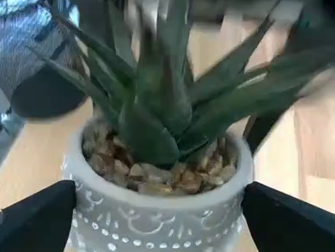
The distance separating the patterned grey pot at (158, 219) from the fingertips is 0.019 m.
